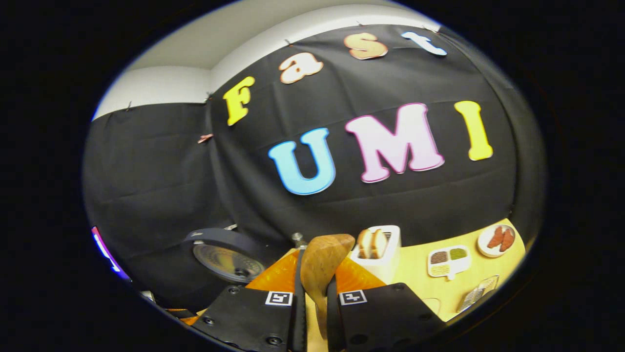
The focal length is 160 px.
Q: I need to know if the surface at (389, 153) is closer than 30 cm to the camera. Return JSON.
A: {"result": false}
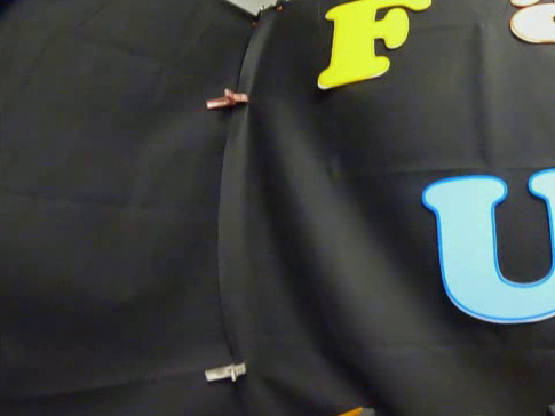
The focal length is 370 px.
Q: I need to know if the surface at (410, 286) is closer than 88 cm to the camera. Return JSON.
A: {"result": true}
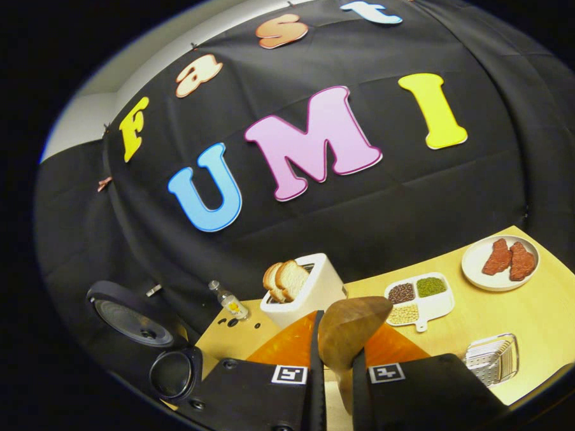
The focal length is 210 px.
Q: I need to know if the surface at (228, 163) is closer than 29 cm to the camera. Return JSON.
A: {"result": false}
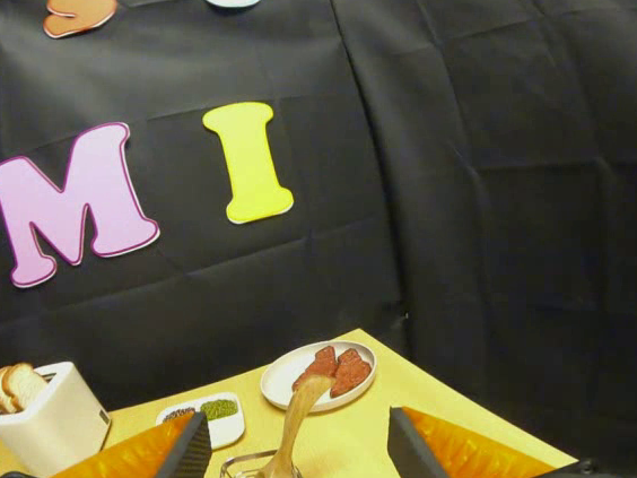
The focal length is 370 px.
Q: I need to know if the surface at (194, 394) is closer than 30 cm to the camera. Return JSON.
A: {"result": false}
